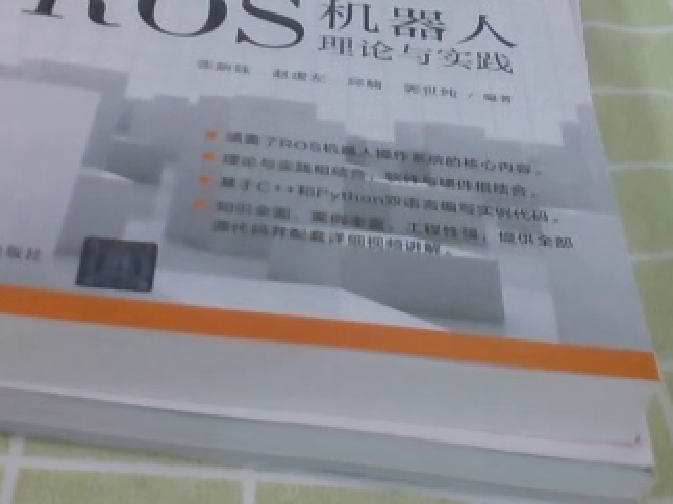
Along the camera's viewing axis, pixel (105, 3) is 331 mm out.
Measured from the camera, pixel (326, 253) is 262 mm away.
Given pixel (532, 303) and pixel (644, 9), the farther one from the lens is pixel (644, 9).
